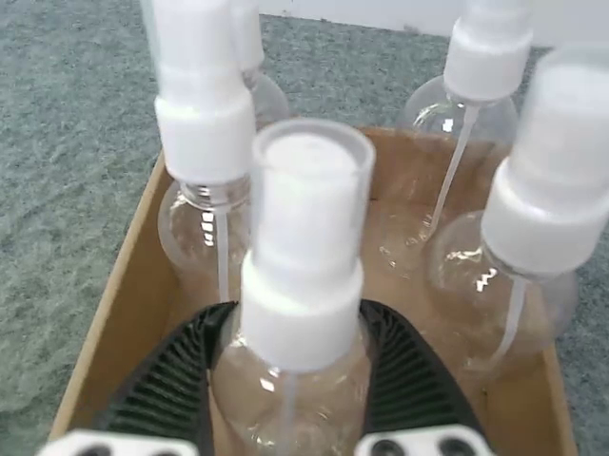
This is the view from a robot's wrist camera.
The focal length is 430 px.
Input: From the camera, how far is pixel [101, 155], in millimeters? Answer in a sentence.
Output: Pixel [101, 155] sits 255 mm from the camera.
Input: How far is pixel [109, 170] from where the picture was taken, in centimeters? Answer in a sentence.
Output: The estimated depth of pixel [109, 170] from the camera is 24.9 cm.
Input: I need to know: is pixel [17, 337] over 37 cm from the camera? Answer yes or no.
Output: no
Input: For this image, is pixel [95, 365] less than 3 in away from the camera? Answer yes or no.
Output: no
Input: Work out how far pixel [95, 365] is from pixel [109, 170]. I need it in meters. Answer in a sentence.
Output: From pixel [95, 365] to pixel [109, 170] it is 0.143 m.
